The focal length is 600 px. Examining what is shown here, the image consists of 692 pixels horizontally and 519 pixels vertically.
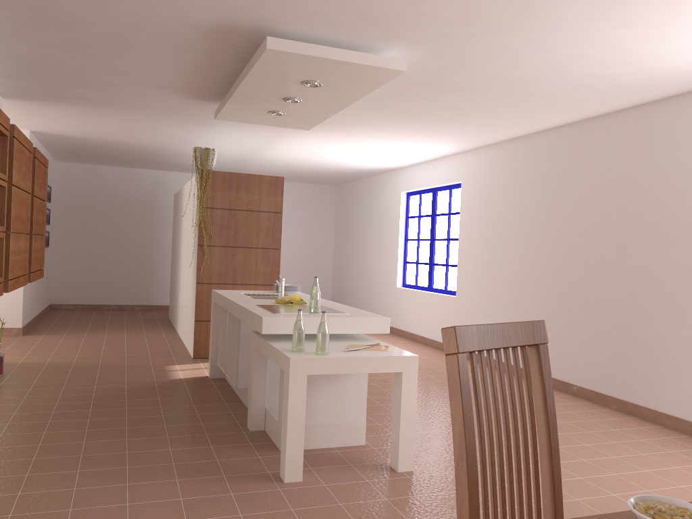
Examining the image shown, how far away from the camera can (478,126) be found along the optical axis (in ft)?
19.4

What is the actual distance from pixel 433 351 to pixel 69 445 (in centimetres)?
487

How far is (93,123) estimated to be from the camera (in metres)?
6.64

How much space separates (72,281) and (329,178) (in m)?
4.75

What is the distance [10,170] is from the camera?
14.0ft

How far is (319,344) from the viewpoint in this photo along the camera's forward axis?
321 cm

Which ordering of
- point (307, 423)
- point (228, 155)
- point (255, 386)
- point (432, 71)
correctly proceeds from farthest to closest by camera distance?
point (228, 155) → point (432, 71) → point (255, 386) → point (307, 423)

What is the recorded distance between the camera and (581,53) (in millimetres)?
3705

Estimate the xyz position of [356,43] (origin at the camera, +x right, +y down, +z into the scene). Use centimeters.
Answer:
(7, -134, 372)

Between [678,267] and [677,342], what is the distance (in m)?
0.56

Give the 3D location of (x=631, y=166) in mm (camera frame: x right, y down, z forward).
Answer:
(2341, -762, 4914)

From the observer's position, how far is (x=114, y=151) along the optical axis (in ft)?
28.4

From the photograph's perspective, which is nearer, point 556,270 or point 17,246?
point 17,246

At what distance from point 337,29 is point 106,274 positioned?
322 inches

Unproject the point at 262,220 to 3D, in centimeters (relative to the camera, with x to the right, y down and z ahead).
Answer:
(-91, -42, 654)

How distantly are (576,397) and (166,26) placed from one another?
4.44 m

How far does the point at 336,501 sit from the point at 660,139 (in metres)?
3.71

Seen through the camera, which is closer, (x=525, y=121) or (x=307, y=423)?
(x=307, y=423)

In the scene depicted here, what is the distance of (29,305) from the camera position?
308 inches

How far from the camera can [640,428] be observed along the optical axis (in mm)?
4418

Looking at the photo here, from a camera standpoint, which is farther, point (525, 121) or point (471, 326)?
point (525, 121)

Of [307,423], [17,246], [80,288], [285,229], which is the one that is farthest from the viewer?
[285,229]

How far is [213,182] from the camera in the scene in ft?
20.8
